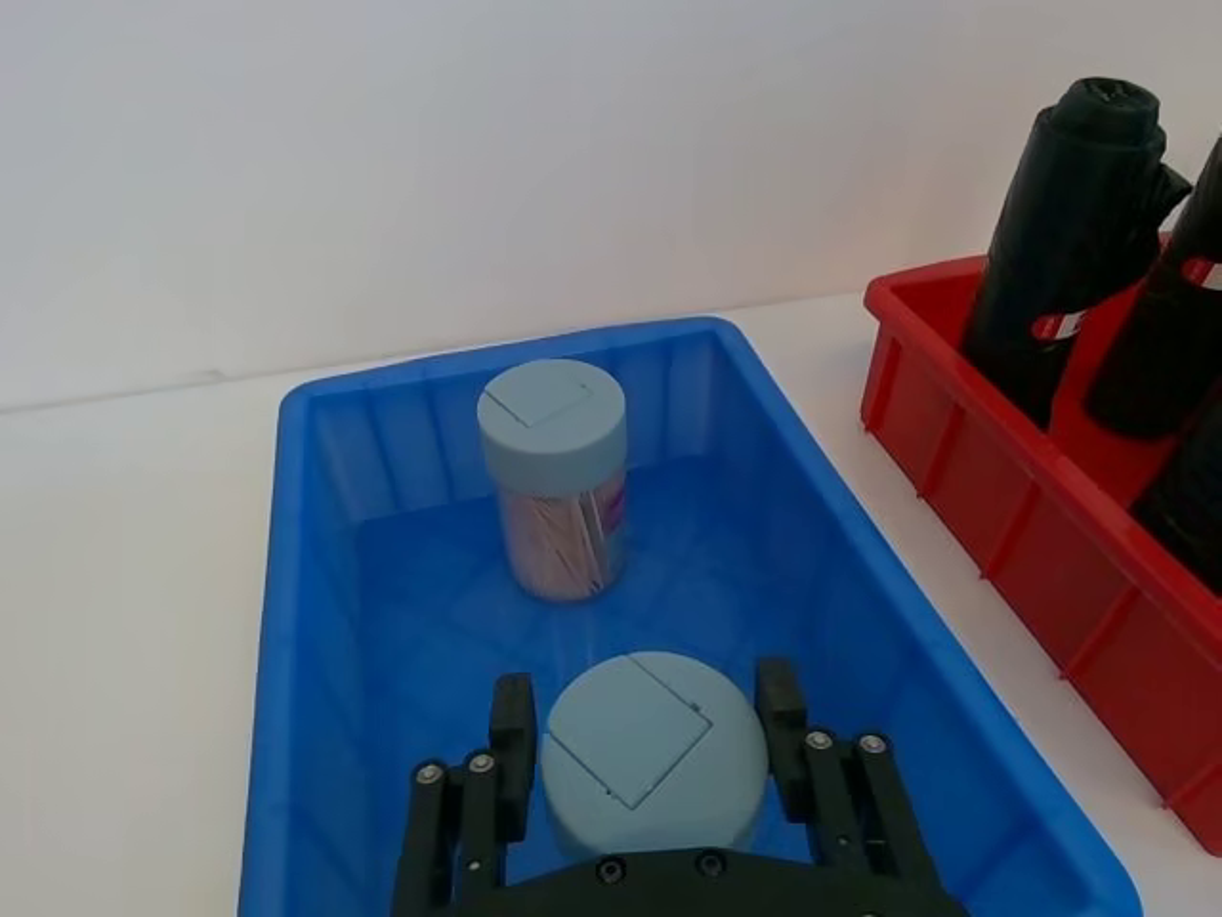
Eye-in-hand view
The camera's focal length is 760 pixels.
the pale blue-grey lid @ (554, 428) depth (from camera) - 23.0 centimetres.
the pale blue-grey lid @ (554, 428) grasp width - 4.4 centimetres.
